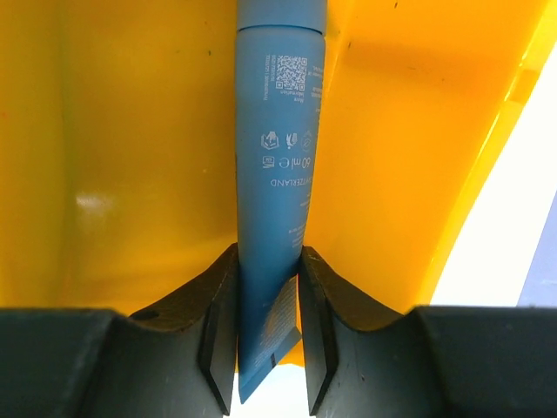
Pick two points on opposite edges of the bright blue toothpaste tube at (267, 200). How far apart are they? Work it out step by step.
Physical size ≈ 2.4 cm
Endpoints: (237, 199), (309, 202)
Size in pixels = √((309 - 237)² + (202 - 199)²) = 72 px
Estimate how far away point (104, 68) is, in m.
0.11
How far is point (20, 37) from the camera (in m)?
0.10
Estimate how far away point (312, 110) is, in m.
0.10
